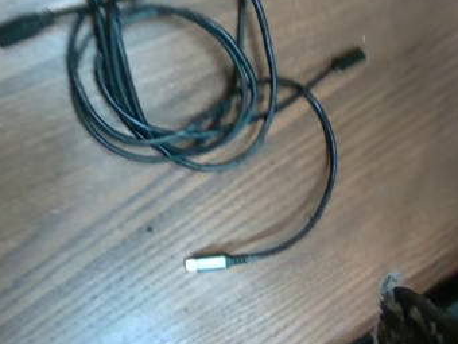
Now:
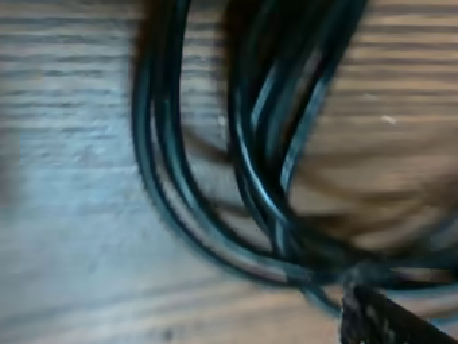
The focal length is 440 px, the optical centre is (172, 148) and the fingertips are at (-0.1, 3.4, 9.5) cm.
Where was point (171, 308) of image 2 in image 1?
[142, 209]
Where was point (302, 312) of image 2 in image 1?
[206, 191]
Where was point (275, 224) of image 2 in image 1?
[148, 133]
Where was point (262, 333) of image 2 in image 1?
[198, 214]
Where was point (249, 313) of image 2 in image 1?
[182, 202]
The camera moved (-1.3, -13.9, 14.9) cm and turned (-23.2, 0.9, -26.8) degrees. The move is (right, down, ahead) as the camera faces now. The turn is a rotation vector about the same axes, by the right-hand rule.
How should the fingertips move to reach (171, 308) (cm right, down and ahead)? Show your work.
Match in image 1: (142, 209)
Lens distortion: small
Corrected for the turn = (142, 209) rotated by (23.2, -0.9, 26.8) degrees = (151, 11)
Parallax in y = 11 - 308 = -297 px
Pixels from centre = 11 - 148 = -137 px
Depth = (focal length · move down - pixels from centre · move ahead) / parallax = (440 · (-13.9) - (-137) · 14.9) / (-297) = (-6116 - (-2041.3)) / (-297) = -4074.7 / (-297) = 13.7 cm
Right of the camera = (x - centre x) · depth / focal length = (171 - 172) · 13.7 / 440 = 0.0 cm
Down from the camera = (y - centre y) · depth / focal length = (308 - 148) · 13.7 / 440 = 5.0 cm
From the fingertips = (right, down, depth) - fingertips = (0.0, 5.0, 13.7) - (-0.1, 3.4, 9.5) = (0.1, 1.6, 4.2) cm
Between the fingers? no
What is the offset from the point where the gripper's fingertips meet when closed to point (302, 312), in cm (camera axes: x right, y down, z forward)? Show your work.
Match in image 1: (206, 191)
Lens distortion: small
Corrected for the turn = (206, 191) rotated by (23.2, -0.9, 26.8) degrees = (219, 25)
Parallax in y = 25 - 312 = -287 px
Pixels from centre = 25 - 148 = -123 px
Depth = (focal length · move down - pixels from centre · move ahead) / parallax = (440 · (-13.9) - (-123) · 14.9) / (-287) = (-6116 - (-1832.7)) / (-287) = -4283.3 / (-287) = 14.9 cm
Right of the camera = (x - centre x) · depth / focal length = (302 - 172) · 14.9 / 440 = 4.4 cm
Down from the camera = (y - centre y) · depth / focal length = (312 - 148) · 14.9 / 440 = 5.6 cm
From the fingertips = (right, down, depth) - fingertips = (4.4, 5.6, 14.9) - (-0.1, 3.4, 9.5) = (4.5, 2.2, 5.4) cm
Between the fingers? no
